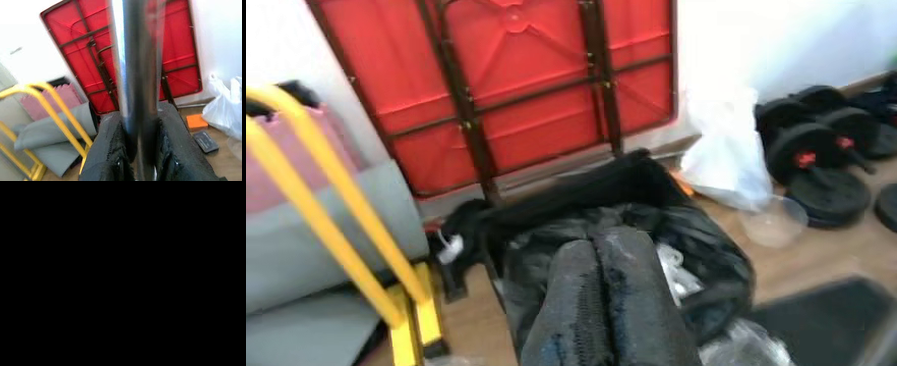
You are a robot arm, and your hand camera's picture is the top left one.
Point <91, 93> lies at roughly 124.7 centimeters from the camera.
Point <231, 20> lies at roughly 91.6 centimeters from the camera.
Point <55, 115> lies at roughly 100.9 centimeters from the camera.
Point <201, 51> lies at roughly 102.2 centimeters from the camera.
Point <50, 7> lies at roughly 95.2 centimeters from the camera.
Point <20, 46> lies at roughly 121.5 centimeters from the camera.
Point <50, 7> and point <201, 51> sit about 100.8 centimeters from each other.
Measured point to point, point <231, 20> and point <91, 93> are 104.9 centimeters apart.
